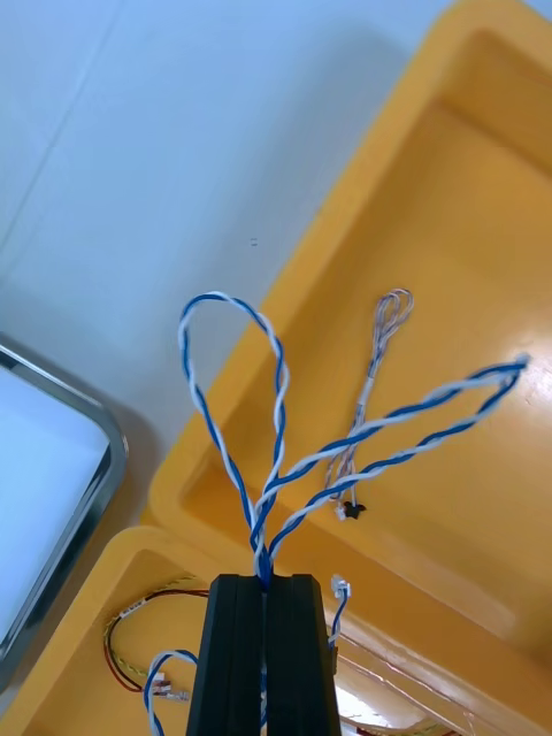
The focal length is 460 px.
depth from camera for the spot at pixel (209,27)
0.266 metres from the camera.
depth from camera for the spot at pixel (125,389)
0.308 metres from the camera.
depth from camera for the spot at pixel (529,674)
0.304 metres from the camera.
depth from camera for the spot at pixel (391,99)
0.205 metres from the camera.
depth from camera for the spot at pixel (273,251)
0.287 metres from the camera.
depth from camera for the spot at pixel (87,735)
0.355 metres from the camera.
